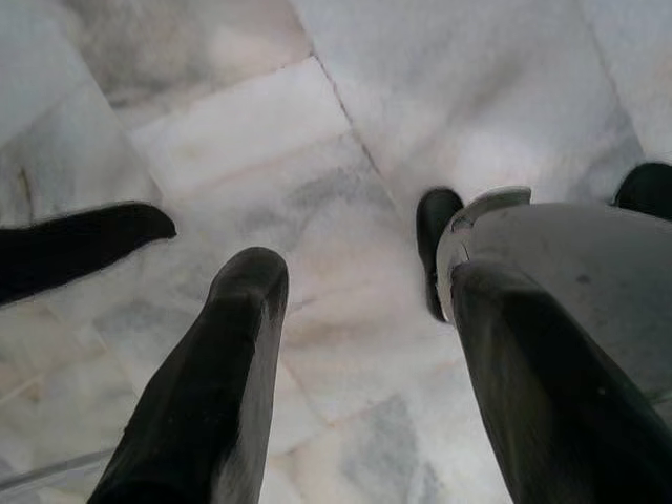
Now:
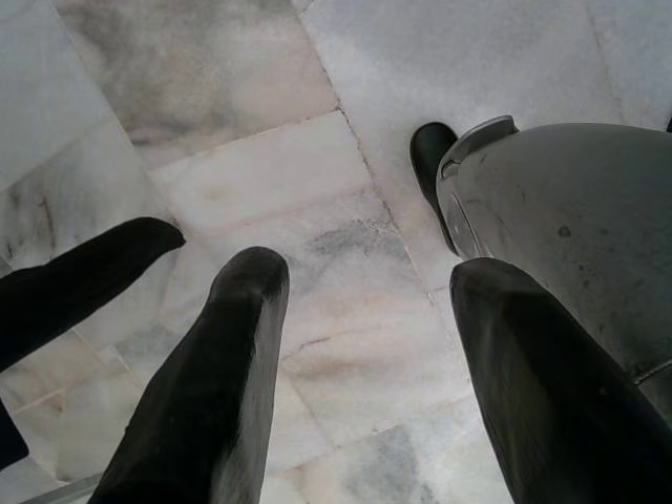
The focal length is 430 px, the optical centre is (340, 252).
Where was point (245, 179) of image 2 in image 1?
[222, 132]
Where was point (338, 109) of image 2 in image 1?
[312, 55]
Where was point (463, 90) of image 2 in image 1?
[434, 28]
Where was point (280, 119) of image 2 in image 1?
[256, 68]
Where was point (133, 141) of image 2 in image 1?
[111, 103]
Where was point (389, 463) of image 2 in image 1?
[386, 440]
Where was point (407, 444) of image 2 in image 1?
[406, 417]
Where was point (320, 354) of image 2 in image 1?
[307, 318]
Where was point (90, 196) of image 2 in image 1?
[69, 164]
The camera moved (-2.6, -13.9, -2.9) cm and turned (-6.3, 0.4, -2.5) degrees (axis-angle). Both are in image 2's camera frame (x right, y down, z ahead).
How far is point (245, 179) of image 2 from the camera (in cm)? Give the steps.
In image 1: (222, 132)
Lens distortion: small
Corrected for the turn = (222, 132) rotated by (6.3, -0.4, 2.5) degrees = (221, 74)
Disparity in y = 74 - 179 = -105 px
Pixels from centre = 74 - 252 = -178 px
Depth = (focal length * move down - pixels from centre * move ahead) / disparity = (430 * (-13.9) - (-178) * (-2.9)) / (-105) = (-5977 - 516.2) / (-105) = -6493.2 / (-105) = 61.8 cm
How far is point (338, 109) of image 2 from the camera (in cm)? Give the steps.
In image 1: (312, 55)
Lens distortion: small
Corrected for the turn = (312, 55) rotated by (6.3, -0.4, 2.5) degrees = (317, -7)
Disparity in y = -7 - 109 = -116 px
Pixels from centre = -7 - 252 = -259 px
Depth = (focal length * move down - pixels from centre * move ahead) / disparity = (430 * (-13.9) - (-259) * (-2.9)) / (-116) = (-5977 - 751.1) / (-116) = -6728.1 / (-116) = 58.0 cm
